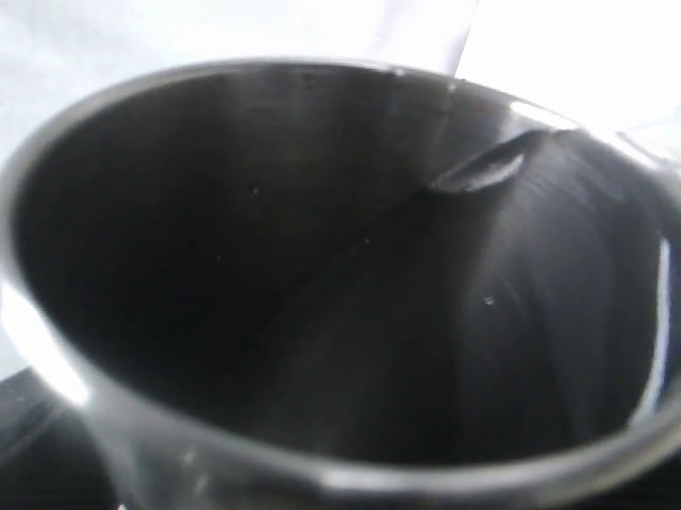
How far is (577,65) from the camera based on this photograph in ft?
1.53

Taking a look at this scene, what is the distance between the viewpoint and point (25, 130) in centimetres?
38.3

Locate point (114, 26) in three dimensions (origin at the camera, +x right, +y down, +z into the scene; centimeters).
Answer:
(-18.3, -16.8, 43.3)

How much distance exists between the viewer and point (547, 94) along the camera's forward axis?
477 millimetres

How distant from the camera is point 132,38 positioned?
439 mm

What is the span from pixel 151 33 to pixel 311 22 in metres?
0.17

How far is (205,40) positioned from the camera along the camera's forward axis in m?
0.47

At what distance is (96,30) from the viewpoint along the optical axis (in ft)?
1.39

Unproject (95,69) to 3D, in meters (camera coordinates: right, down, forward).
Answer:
(-0.193, -0.128, 0.419)

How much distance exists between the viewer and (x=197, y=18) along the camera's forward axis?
474 millimetres

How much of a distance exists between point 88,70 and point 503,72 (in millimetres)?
400

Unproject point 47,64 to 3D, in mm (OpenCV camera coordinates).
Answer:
(-221, -127, 401)

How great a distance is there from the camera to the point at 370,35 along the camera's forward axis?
0.59 m

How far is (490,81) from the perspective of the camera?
572mm
